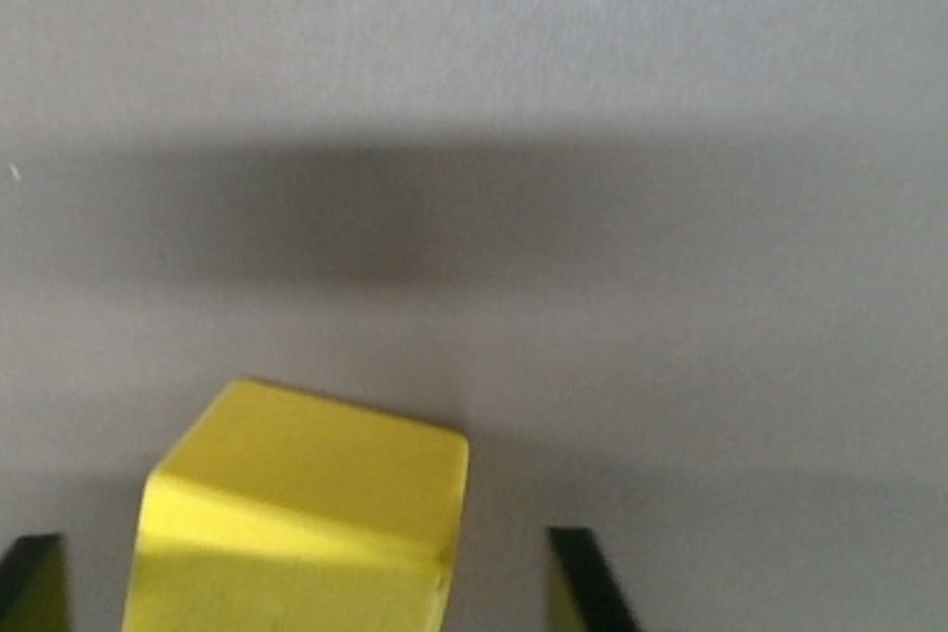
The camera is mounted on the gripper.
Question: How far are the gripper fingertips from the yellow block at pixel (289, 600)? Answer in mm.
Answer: 12 millimetres in a straight line.

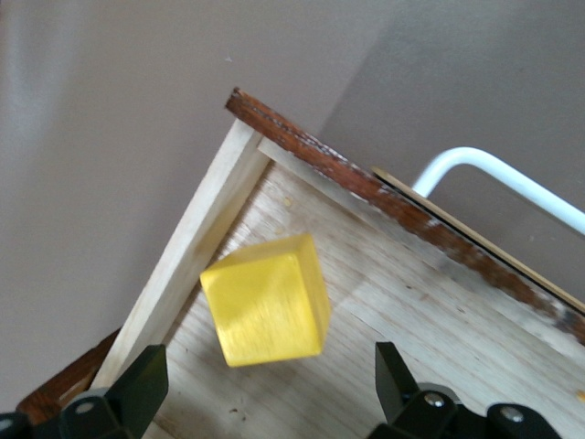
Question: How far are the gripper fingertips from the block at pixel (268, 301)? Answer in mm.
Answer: 24 millimetres in a straight line.

